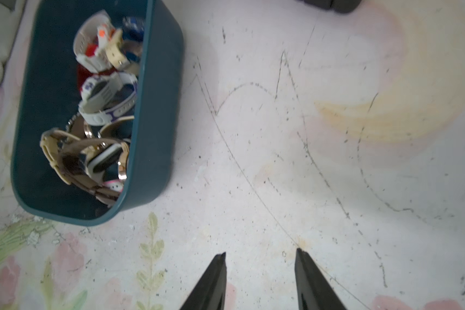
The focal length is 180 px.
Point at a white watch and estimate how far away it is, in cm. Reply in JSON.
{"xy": [91, 105], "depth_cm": 18.4}
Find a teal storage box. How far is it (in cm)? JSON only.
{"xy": [55, 200], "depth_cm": 21.0}
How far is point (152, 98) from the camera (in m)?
0.174
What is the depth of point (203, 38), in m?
0.228
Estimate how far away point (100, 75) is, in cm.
19.9
